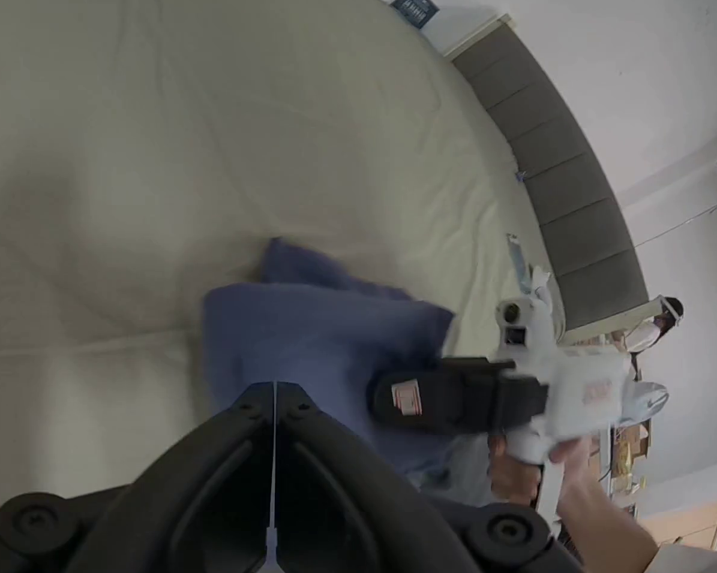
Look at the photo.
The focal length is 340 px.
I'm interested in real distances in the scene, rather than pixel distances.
Going straight from point (x=71, y=96) to point (x=572, y=331) covers 113.6 cm.
distance from point (x=452, y=67) to point (x=341, y=32) is roughly 82.4 cm
From where the picture was taken, point (x=572, y=331) is about 89.2 cm away.
The segment joining point (x=56, y=397) and point (x=50, y=464) has a length of 3.4 cm.
Given point (x=50, y=464) and point (x=452, y=67), the farther one from the lens is point (x=452, y=67).
The distance from the camera to point (x=71, y=96) is 13.2 cm.
From the viewpoint of this photo, point (x=341, y=32) is 45.4 cm away.
Comparing point (x=205, y=195) with point (x=56, y=397), the object at greater depth is point (x=205, y=195).
